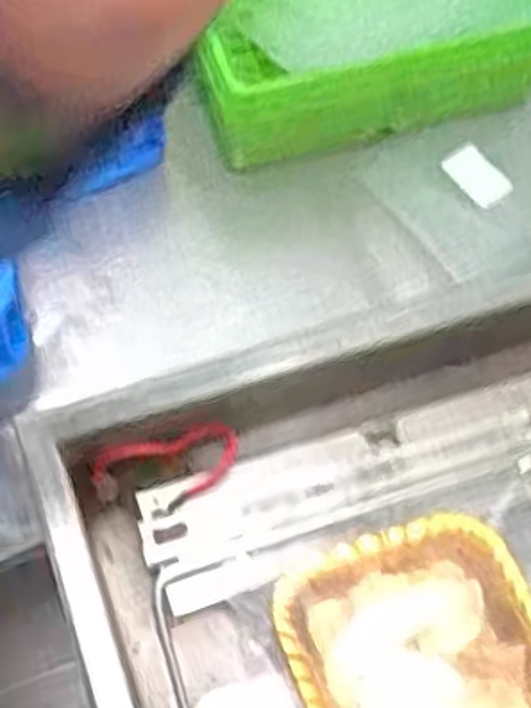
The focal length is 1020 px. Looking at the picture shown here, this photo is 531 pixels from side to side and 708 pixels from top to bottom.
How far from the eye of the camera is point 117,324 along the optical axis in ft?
3.06

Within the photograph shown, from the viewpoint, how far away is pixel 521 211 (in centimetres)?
98.5

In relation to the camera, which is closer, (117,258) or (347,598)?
(347,598)

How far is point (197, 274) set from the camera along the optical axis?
3.125 ft

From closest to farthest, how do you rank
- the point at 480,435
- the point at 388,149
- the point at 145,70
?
the point at 145,70
the point at 480,435
the point at 388,149

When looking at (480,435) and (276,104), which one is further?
(276,104)

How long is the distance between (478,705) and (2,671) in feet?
2.79

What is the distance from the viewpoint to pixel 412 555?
504mm

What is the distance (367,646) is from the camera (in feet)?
1.57

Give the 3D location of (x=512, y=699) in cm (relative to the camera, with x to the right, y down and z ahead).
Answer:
(11.5, 16.2, 47.3)

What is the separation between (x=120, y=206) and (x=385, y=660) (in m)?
0.56

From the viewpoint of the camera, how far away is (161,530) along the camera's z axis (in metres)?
0.50

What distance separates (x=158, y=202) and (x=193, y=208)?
0.110ft

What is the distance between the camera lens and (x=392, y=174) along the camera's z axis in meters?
0.98

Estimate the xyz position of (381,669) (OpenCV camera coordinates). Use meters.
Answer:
(0.055, 0.149, 0.475)

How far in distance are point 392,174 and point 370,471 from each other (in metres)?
0.52

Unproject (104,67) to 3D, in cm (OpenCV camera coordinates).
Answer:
(-2.8, -5.0, 18.1)

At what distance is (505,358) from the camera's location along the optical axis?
0.60 metres

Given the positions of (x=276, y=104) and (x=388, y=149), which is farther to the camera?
(x=388, y=149)

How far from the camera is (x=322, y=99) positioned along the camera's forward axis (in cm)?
88.0

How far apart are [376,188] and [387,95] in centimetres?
9.5

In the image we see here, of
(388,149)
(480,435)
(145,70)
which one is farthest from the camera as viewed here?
(388,149)

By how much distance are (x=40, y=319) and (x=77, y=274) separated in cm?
5.3
